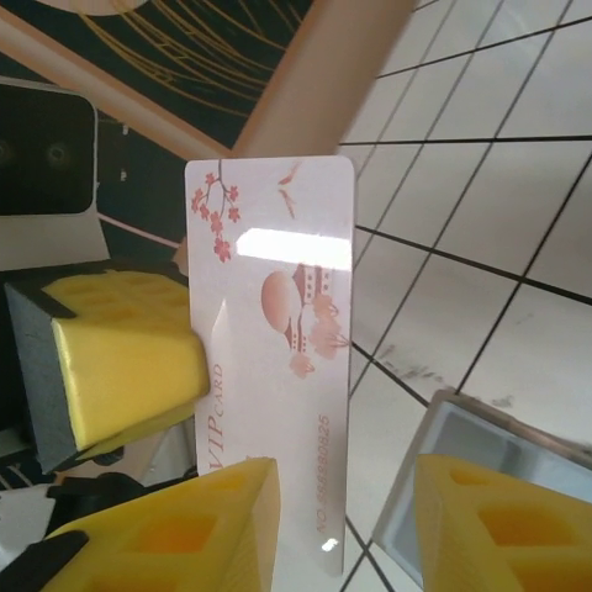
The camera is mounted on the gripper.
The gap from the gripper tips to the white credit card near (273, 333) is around 3.4 centimetres.
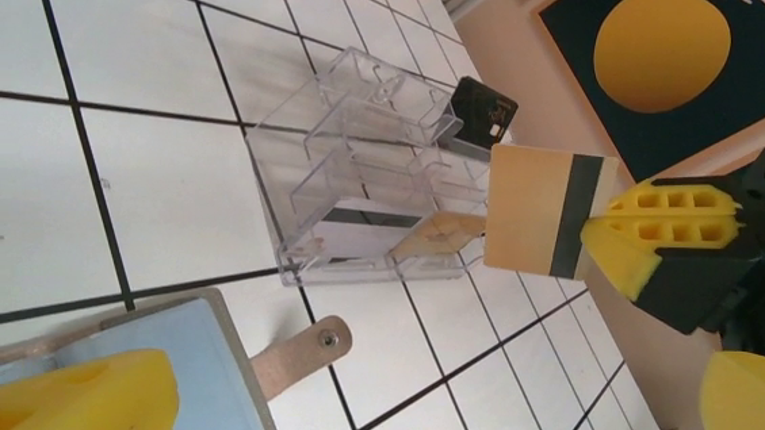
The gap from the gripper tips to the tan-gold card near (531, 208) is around 16.6 centimetres.
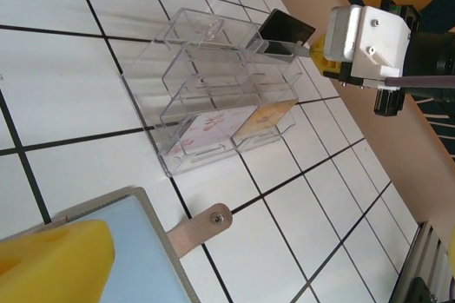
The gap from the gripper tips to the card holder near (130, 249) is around 17.2 centimetres.
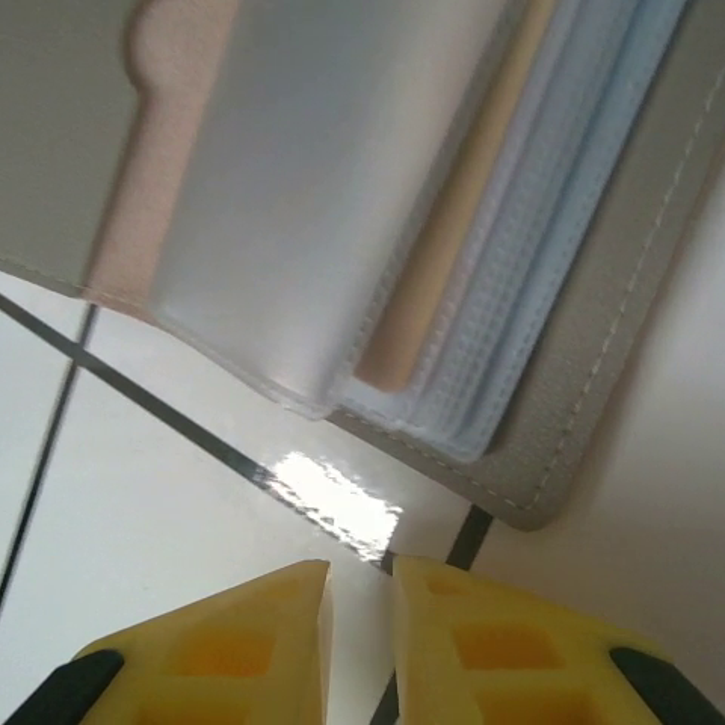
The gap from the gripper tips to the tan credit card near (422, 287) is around 4.7 centimetres.
